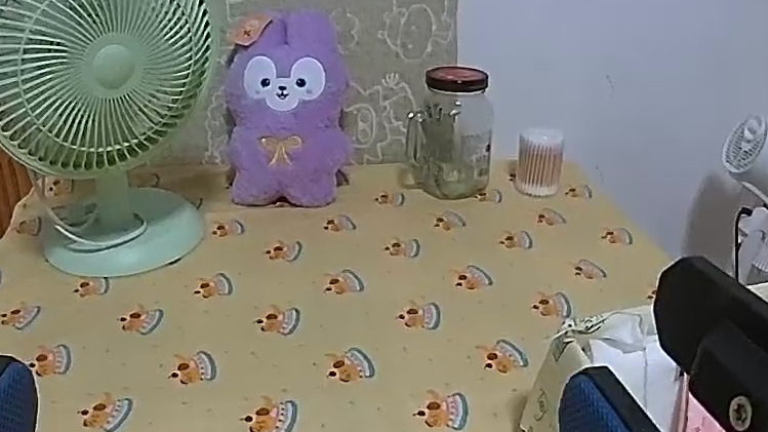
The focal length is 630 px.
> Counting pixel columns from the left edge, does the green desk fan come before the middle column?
Yes.
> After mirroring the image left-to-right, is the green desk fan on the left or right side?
Right.
